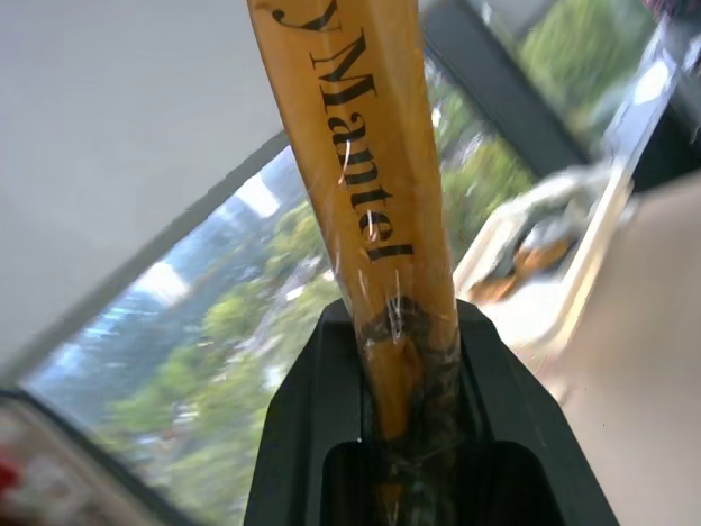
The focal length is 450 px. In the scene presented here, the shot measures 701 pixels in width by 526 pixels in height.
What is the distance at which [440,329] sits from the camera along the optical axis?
6.3 centimetres

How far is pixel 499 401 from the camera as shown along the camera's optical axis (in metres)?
0.06

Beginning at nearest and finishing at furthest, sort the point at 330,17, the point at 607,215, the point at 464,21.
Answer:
the point at 330,17 < the point at 607,215 < the point at 464,21

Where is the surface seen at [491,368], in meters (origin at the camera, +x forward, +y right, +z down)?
(0.066, 0.021, 0.016)

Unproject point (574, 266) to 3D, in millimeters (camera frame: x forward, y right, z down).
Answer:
(482, 245, 4)

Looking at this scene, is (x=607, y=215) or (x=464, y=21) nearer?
(x=607, y=215)

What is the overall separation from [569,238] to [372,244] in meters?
0.59

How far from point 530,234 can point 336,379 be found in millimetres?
641

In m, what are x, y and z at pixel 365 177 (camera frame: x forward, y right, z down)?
(0.059, 0.002, -0.011)

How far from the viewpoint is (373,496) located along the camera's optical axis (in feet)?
0.21

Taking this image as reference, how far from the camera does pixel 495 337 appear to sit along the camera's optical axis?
7.1 centimetres

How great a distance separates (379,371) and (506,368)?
0.064 feet

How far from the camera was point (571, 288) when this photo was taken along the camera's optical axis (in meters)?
0.50

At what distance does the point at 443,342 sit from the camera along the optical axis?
64 mm

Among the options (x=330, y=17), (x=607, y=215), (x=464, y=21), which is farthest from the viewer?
(x=464, y=21)

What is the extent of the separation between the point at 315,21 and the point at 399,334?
0.04 meters

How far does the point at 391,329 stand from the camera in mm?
63

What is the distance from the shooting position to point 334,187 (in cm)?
6.0

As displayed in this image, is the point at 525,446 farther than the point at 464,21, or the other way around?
the point at 464,21

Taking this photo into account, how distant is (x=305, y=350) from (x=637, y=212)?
0.65 metres

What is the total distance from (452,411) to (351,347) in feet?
0.06

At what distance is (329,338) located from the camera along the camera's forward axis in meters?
0.07

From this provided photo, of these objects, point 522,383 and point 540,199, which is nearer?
point 522,383
